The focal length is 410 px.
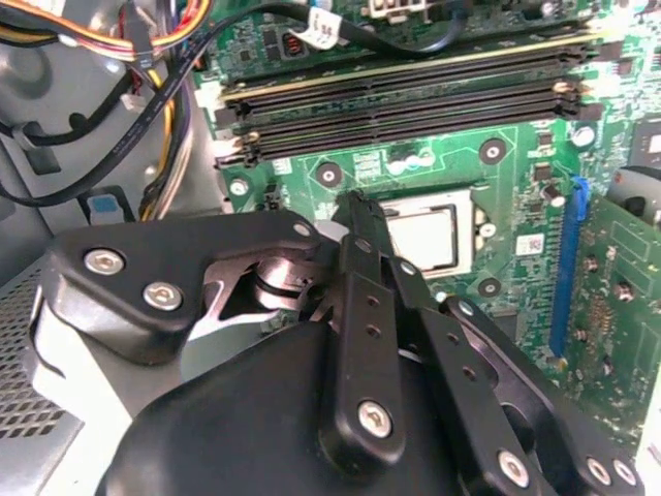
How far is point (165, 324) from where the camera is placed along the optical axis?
6.8cm

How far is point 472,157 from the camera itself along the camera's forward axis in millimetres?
188

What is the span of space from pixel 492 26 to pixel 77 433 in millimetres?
194

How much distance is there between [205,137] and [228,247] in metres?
0.122

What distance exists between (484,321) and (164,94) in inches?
5.82

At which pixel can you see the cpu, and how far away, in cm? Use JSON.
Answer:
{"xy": [426, 234], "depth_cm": 20.0}

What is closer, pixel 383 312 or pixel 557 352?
pixel 383 312

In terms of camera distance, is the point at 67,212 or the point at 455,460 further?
the point at 67,212

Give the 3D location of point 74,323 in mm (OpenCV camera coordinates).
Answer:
(-43, 13, 69)

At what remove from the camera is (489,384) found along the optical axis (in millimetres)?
85

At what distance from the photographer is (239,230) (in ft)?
0.332

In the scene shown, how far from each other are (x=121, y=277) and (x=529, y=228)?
191 mm

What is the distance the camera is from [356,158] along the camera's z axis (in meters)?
0.190

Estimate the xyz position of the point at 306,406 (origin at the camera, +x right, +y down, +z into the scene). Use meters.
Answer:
(-0.004, 0.027, 0.069)

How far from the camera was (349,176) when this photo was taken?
0.195 metres

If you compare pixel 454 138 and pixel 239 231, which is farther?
pixel 454 138

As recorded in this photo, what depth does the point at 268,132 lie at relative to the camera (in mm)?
180

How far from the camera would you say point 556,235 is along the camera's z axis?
205 mm
